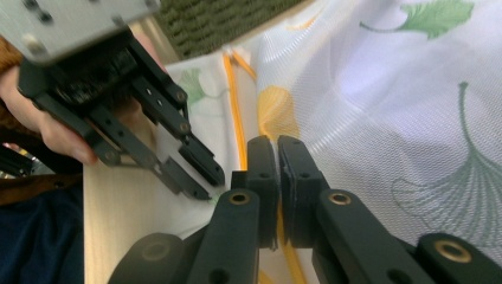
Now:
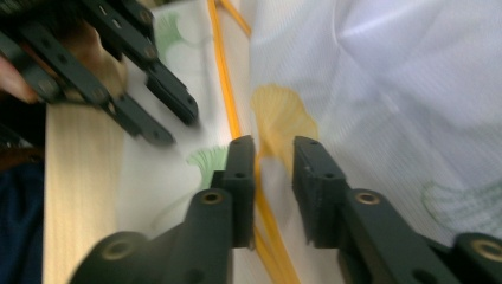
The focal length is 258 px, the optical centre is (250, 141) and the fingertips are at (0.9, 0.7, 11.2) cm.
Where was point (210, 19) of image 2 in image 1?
[226, 73]
